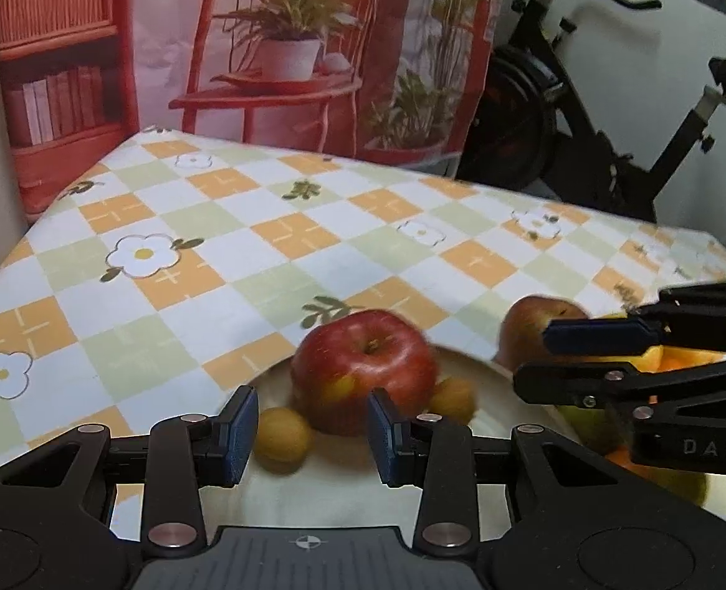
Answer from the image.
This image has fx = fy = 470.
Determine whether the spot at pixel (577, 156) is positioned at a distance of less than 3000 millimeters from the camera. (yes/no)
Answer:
Yes.
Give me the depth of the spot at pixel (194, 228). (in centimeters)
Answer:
36.2 centimeters or so.
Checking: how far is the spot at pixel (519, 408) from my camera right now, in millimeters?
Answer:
Estimated at 254 millimeters.
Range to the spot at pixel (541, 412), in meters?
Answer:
Its depth is about 0.247 meters.
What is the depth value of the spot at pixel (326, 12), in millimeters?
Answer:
Looks like 807 millimeters.
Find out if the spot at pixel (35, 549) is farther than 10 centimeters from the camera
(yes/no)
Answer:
No.
